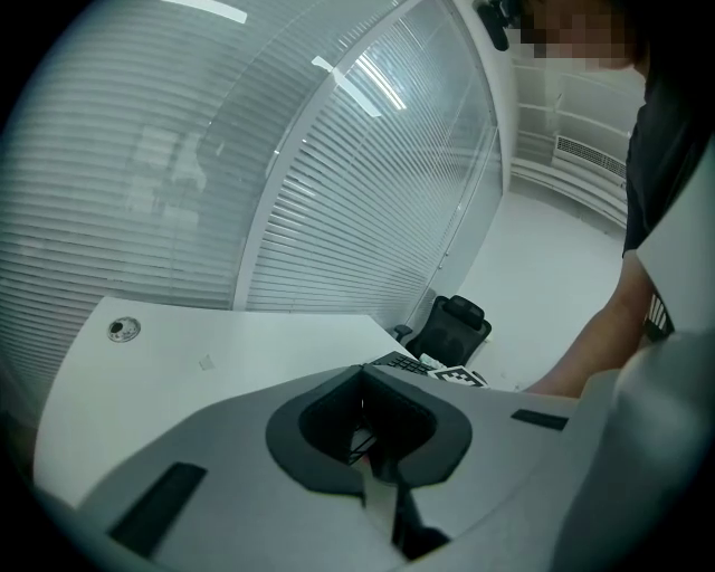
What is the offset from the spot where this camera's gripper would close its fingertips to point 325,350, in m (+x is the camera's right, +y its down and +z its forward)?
(-0.087, 0.103, 0.276)

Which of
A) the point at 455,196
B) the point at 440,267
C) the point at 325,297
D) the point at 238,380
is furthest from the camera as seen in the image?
the point at 440,267

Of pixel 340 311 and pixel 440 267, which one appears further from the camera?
pixel 440 267

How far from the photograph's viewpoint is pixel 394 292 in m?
0.848

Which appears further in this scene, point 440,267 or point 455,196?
point 440,267

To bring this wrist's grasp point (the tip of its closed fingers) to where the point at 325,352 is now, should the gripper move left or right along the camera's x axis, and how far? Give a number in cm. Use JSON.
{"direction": "left", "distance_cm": 8.6}

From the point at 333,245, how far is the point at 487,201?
1.539 m

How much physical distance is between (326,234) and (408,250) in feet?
1.418

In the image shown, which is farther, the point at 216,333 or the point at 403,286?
the point at 403,286

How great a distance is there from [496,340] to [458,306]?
100.8cm

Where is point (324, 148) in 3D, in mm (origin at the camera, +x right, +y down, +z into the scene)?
(-81, -326, 331)

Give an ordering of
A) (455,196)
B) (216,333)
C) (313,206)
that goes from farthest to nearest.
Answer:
1. (455,196)
2. (313,206)
3. (216,333)

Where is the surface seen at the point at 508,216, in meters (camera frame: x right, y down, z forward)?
(1.746, -0.806, 1.498)

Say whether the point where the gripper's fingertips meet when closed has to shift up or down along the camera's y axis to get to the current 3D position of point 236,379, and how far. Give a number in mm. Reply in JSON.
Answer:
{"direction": "down", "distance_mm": 95}

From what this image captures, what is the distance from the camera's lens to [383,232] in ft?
1.955

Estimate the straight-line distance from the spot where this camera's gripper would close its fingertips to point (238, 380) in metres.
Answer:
0.241

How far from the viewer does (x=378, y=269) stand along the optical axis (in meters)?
0.677

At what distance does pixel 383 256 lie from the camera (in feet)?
2.154

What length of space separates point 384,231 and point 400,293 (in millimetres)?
404

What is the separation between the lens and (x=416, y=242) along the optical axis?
0.762m

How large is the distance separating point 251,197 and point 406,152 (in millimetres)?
497

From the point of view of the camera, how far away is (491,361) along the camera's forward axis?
5.096 ft

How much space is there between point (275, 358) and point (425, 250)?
82.7cm

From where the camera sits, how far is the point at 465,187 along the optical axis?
824 millimetres

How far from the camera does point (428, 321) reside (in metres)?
1.253

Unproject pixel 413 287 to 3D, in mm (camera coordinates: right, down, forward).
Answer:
(327, 14, 969)

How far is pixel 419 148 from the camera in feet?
1.615
